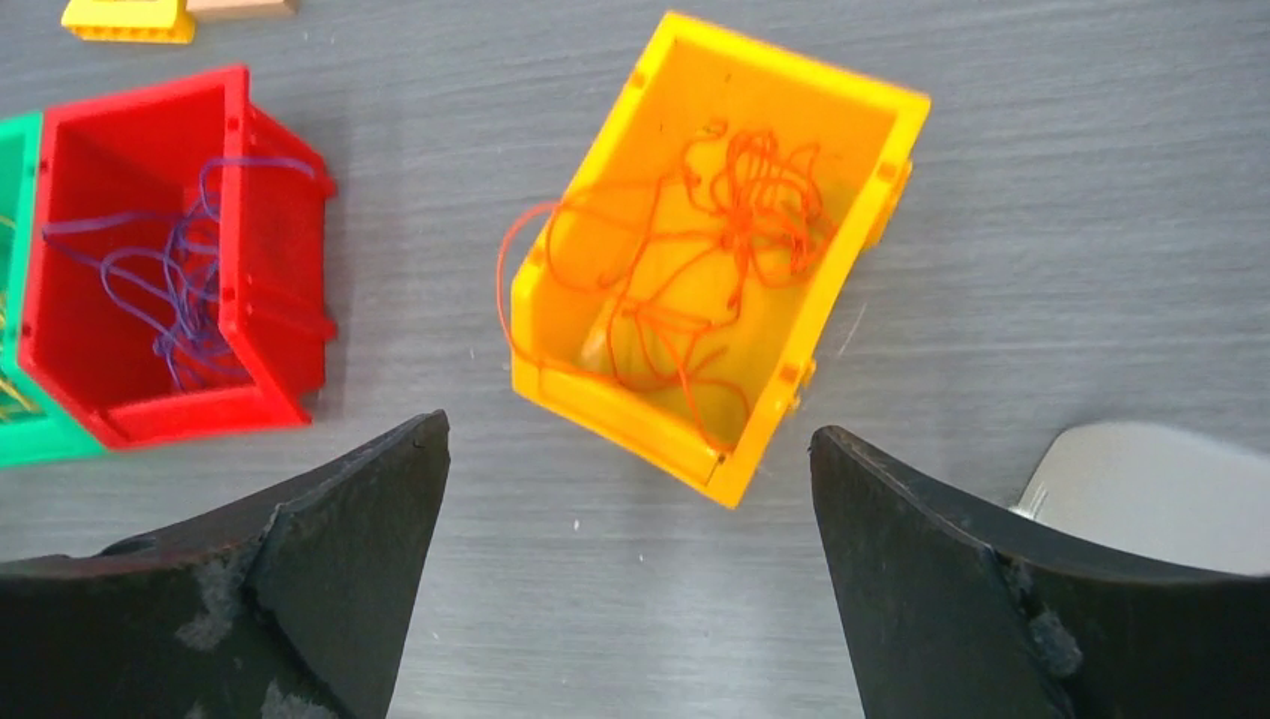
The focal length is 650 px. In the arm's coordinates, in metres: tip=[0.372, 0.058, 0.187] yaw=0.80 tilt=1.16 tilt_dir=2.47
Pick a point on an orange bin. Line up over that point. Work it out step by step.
Orange bin: pixel (721, 86)
Where the gripper would land: (697, 482)
Offset right in the image ~ 0.017 m
Offset up in the image ~ 0.176 m
Image right, in the arm's axes = (cos(yaw), sin(yaw)) = (cos(0.80), sin(0.80)) = (0.697, 0.717)
Image up, in the arm's axes = (-sin(yaw), cos(yaw)) = (-0.717, 0.697)
Move = offset right * image right + offset up * image up = 0.017 * (0.697, 0.717) + 0.176 * (-0.717, 0.697) = (-0.114, 0.135) m
New position = tip + move = (0.372, 0.058) + (-0.114, 0.135) = (0.258, 0.193) m
Distance to move = sqrt((-0.114)**2 + 0.135**2) = 0.177 m
Lined up already (within 0.02 m)? 0.177 >= 0.02, so no
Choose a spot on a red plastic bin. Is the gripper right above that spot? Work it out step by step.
Red plastic bin: pixel (129, 146)
Where the gripper would land: (697, 482)
Offset right in the image ~ -0.311 m
Offset up in the image ~ 0.185 m
Image right, in the arm's axes = (cos(yaw), sin(yaw)) = (cos(0.80), sin(0.80)) = (0.697, 0.717)
Image up, in the arm's axes = (-sin(yaw), cos(yaw)) = (-0.717, 0.697)
Move = offset right * image right + offset up * image up = -0.311 * (0.697, 0.717) + 0.185 * (-0.717, 0.697) = (-0.349, -0.094) m
New position = tip + move = (0.372, 0.058) + (-0.349, -0.094) = (0.023, -0.036) m
Distance to move = sqrt((-0.349)**2 + (-0.094)**2) = 0.361 m
Lined up (within 0.02 m)? 0.361 >= 0.02, so no
